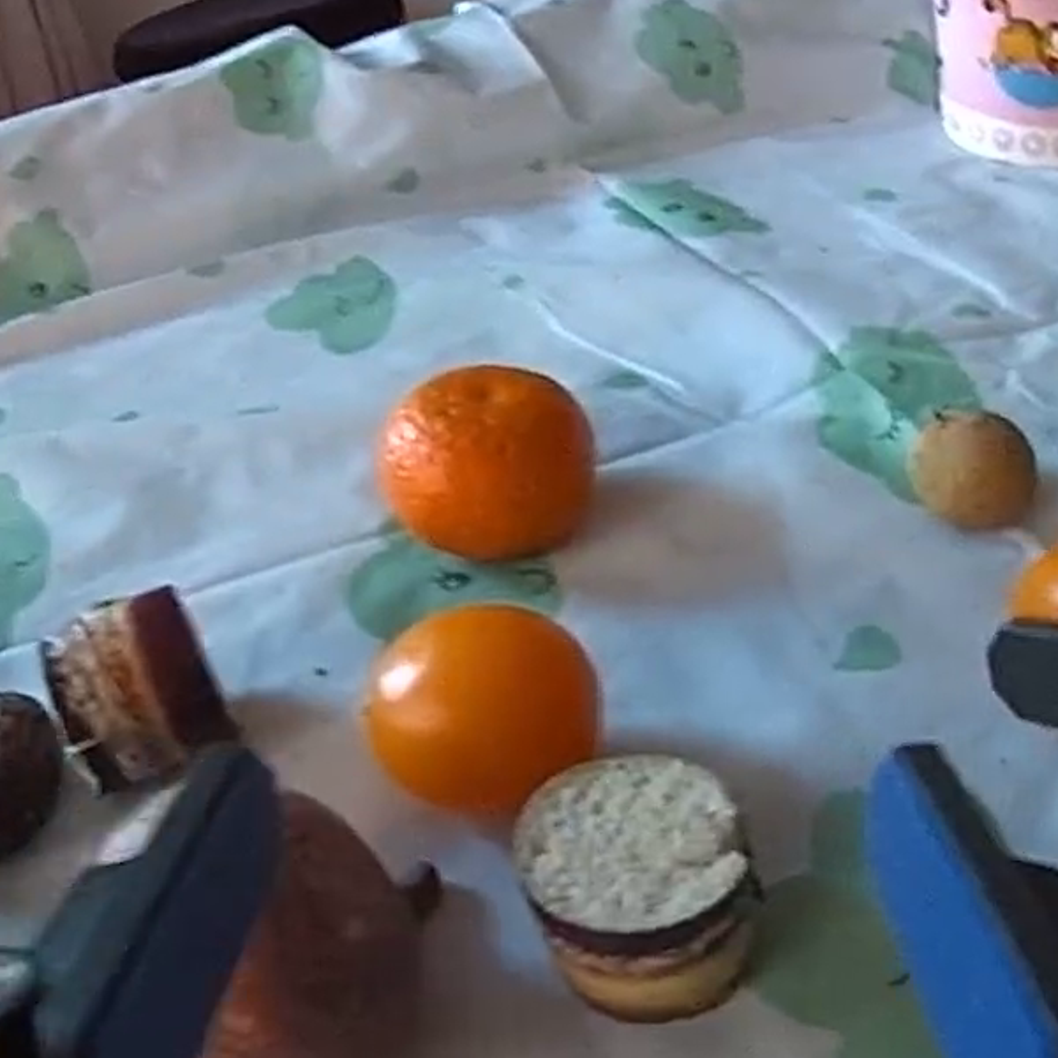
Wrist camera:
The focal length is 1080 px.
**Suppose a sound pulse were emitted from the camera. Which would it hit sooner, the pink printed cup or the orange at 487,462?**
the orange

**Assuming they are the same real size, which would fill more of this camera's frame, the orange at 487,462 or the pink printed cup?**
the orange

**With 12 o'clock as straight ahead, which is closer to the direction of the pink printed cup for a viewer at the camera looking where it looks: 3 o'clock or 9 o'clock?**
3 o'clock

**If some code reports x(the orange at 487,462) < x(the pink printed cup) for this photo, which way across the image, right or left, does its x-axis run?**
right

